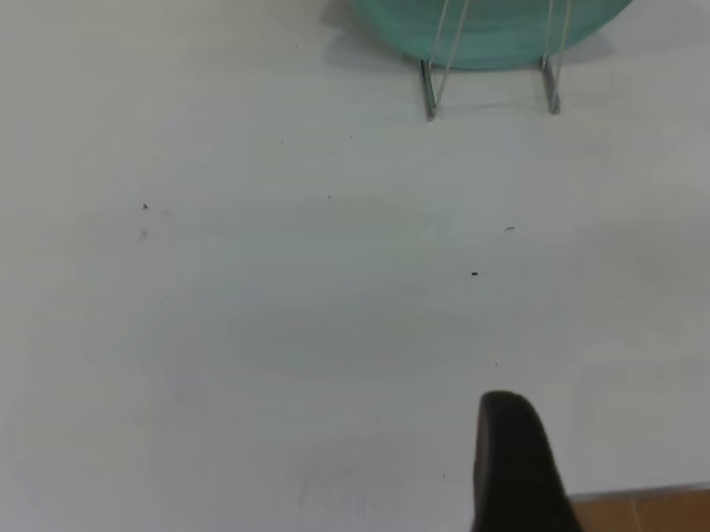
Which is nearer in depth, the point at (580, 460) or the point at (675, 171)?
The point at (580, 460) is in front.
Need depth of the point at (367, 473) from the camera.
It's about 41.7 centimetres away.
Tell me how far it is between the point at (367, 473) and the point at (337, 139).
It's about 22.0 centimetres.
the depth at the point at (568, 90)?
It's 53.1 centimetres away.
